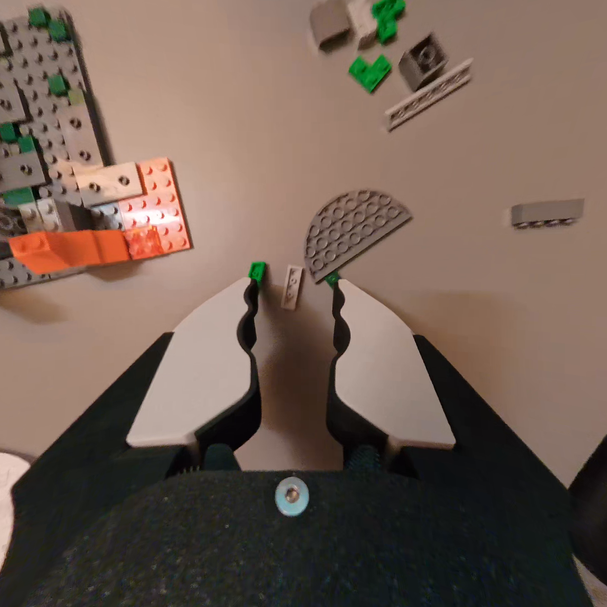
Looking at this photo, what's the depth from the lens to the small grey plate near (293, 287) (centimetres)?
Its depth is about 16 centimetres.
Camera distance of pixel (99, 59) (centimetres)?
That's 14 centimetres.
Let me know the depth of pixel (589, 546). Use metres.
Estimated at 0.17 metres.
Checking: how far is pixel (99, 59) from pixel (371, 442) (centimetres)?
22 centimetres or so.
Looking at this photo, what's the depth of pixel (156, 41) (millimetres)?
Roughly 144 millimetres.
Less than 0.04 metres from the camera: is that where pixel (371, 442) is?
No
